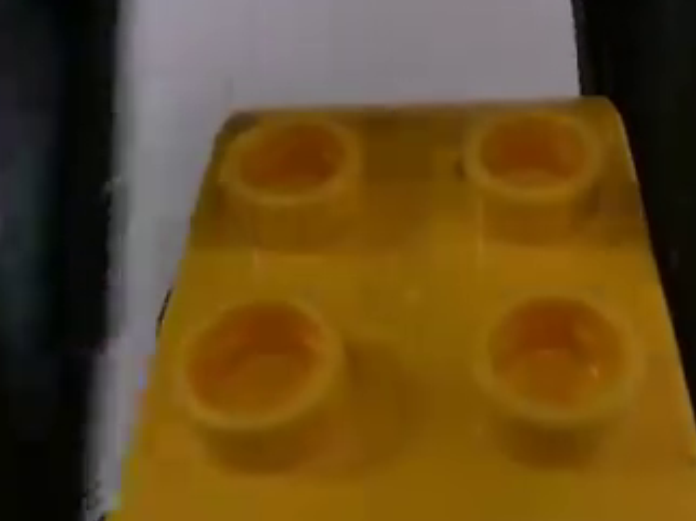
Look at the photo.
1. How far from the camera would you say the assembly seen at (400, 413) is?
63 millimeters
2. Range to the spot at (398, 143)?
81 millimeters
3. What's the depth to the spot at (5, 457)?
61 millimeters
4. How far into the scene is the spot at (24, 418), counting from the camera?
62 millimeters
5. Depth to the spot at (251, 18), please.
182 millimeters
